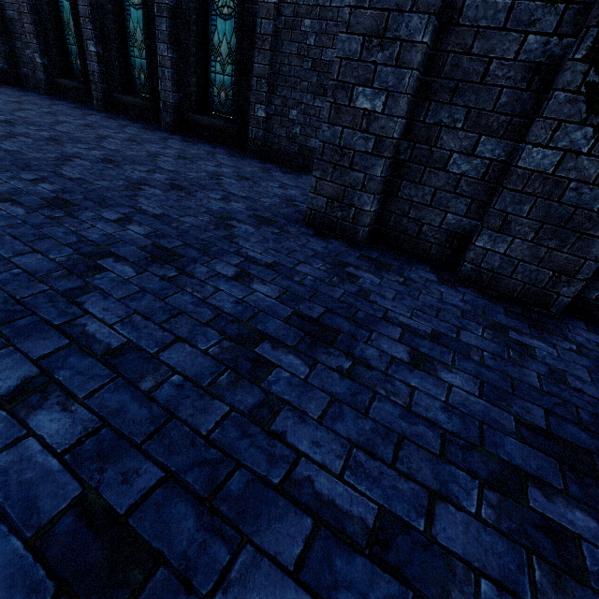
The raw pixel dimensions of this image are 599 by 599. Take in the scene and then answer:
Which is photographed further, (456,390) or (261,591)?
(456,390)

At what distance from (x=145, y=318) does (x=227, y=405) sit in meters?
0.84

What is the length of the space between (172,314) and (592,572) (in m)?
2.30

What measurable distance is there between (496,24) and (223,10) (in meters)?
7.00

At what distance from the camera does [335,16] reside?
552 cm

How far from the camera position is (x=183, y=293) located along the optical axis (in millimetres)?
2158

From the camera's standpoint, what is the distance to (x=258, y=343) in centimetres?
187

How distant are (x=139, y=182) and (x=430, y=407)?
4413mm

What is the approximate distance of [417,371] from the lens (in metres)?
1.92

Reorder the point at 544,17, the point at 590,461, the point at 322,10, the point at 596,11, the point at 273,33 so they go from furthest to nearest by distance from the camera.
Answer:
the point at 273,33, the point at 322,10, the point at 544,17, the point at 596,11, the point at 590,461

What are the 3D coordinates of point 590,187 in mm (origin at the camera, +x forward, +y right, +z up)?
(2441, 2369, 912)

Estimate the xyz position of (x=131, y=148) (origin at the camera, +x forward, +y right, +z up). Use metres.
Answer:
(5.76, -3.23, 2.91)

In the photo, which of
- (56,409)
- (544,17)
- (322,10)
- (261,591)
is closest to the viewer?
(261,591)

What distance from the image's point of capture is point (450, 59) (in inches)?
108

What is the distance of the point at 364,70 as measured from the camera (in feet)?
9.42

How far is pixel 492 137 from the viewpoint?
2.83m

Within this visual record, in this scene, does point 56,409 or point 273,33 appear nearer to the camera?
point 56,409

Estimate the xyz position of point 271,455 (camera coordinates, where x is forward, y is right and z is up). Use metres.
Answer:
(1.29, -0.12, -0.67)

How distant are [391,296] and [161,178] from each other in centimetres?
382

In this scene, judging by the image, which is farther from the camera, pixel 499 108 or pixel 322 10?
pixel 322 10

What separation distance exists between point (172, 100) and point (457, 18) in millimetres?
7703

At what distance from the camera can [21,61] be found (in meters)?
10.4

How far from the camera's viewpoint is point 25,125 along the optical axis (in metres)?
5.73
